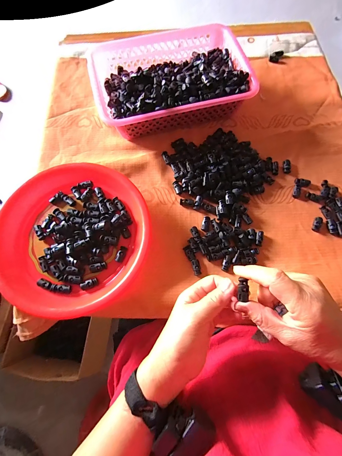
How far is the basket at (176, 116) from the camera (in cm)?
45.2
